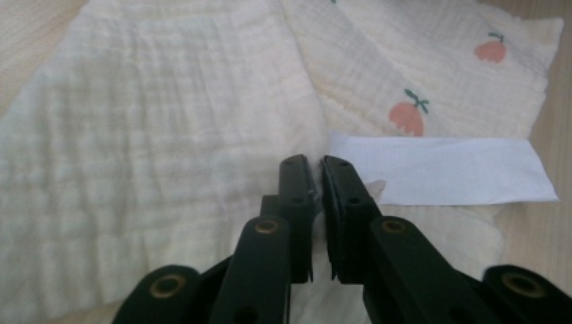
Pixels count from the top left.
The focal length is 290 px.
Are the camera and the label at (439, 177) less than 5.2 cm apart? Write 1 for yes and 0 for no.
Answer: 0
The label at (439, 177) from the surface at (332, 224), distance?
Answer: 5.2 cm.
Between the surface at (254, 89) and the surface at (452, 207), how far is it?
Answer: 8.5 cm.
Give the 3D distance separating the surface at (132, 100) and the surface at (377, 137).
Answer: 9.0 cm.
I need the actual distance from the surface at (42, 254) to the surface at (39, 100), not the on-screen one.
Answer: 4.9 cm.
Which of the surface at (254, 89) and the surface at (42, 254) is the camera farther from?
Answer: The surface at (254, 89).
